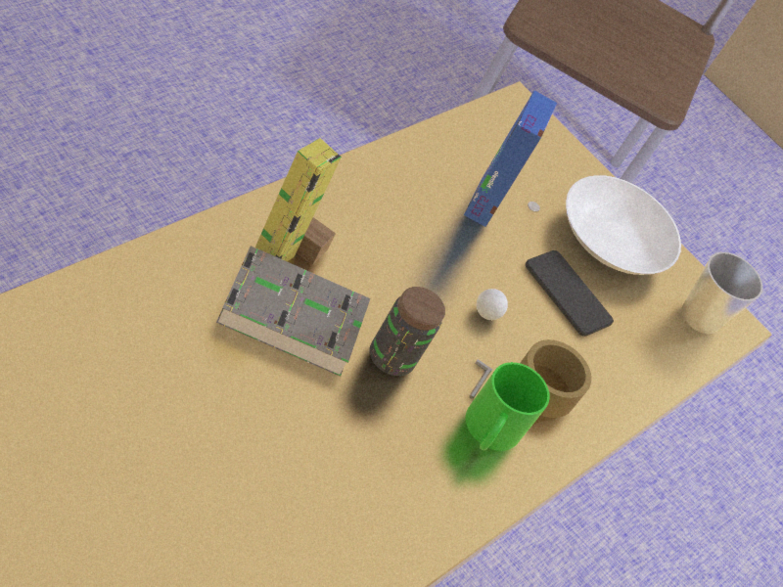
Depth to the point at column 500, row 564, please. 2.63 m
is the mug at column 500, row 418 further away than 1 m from cam yes
Looking at this photo, what's the depth of the box at column 510, row 158? 1.90 m
Find the real distance, not the image one, between the book at column 295, row 311 and the bowl at column 622, row 225. 0.62 m
What's the range from the camera to the book at column 295, row 311? 1.73 m
